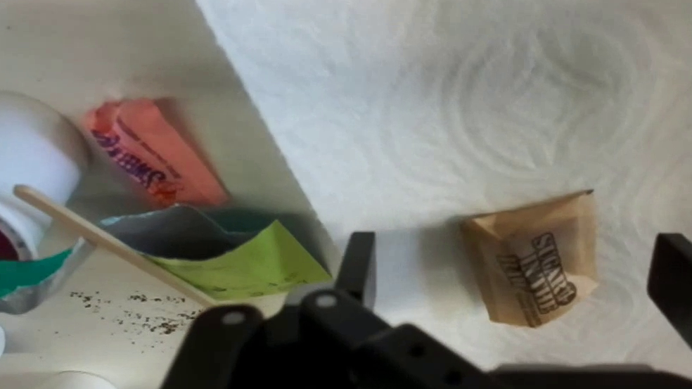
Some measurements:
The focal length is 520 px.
[request] Which sits further from the lens, the wooden stick at [37, 200] or the pink packet at [138, 138]?
[reply] Farther: the pink packet
[request] Does the small brown paper packet at [528, 243] fit in 4 in of space side to side? Yes or no?
[reply] Yes.
[request] Straight-line distance, the white paper towel sheet at [478, 79] to the green packet at [6, 286]?
[reply] Best guess: 5.7 in.
[request] the small brown paper packet at [528, 243] or the white paper towel sheet at [478, 79] nearer to camera
[reply] The white paper towel sheet, it seems.
